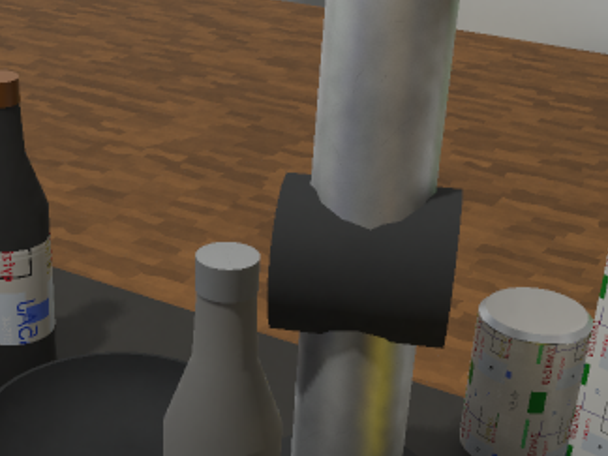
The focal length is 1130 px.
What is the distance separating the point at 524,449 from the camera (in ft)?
2.471

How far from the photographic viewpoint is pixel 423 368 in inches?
94.82

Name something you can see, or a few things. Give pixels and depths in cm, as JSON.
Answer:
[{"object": "bowl", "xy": [83, 438], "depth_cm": 76.5}]

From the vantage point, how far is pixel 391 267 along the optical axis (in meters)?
0.589

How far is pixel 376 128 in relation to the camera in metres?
0.579

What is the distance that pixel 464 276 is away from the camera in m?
2.827

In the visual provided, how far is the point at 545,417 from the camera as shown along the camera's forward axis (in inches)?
29.29

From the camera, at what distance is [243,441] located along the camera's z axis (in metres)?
0.535

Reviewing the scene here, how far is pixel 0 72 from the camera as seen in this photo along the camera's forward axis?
0.764m
